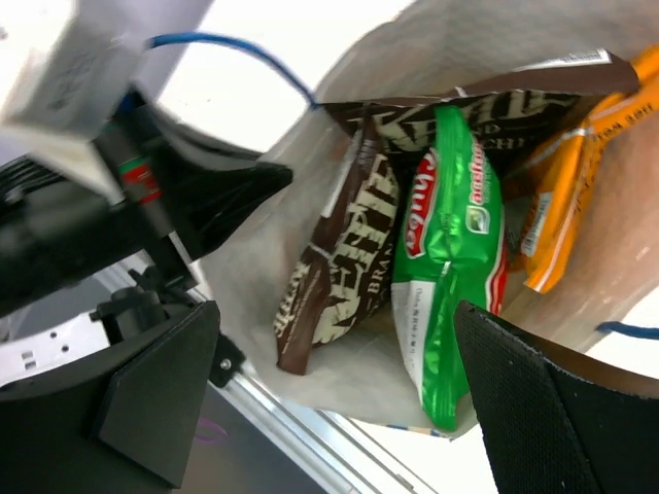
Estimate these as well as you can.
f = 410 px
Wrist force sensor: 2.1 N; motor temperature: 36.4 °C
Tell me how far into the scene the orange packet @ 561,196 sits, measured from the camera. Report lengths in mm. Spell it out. two hundred ten millimetres
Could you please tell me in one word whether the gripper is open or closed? Open
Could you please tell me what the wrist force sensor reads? The wrist force sensor reads 2.1 N.
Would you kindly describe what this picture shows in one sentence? A gripper with black fingers is positioned over a pale bag with blue cord handles that holds brown, green and orange packets.
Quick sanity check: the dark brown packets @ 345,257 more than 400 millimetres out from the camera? no
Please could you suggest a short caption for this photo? Colourful packets inside a bag
